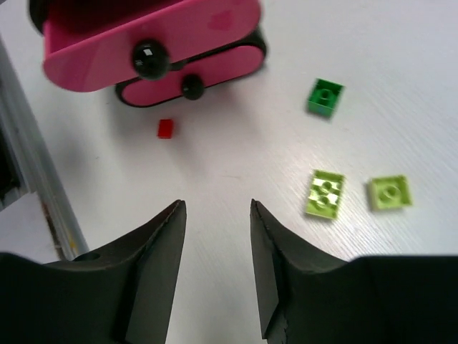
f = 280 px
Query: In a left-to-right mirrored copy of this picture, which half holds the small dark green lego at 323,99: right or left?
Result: left
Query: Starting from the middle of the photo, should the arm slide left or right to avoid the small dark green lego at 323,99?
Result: left
